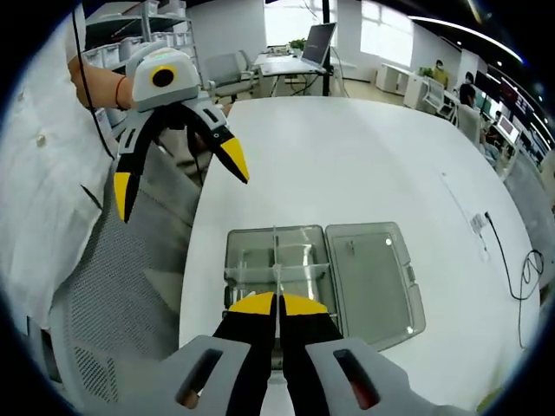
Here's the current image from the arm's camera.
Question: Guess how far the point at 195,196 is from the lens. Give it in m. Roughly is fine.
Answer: Roughly 0.33 m.

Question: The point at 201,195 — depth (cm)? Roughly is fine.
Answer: Depth: 33 cm.

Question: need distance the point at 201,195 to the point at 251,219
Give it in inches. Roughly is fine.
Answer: ~5 in

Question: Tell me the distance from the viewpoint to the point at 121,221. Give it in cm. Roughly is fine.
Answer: The camera is 19 cm from the point at 121,221.

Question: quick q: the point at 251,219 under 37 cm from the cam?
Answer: yep

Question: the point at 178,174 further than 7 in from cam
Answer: yep

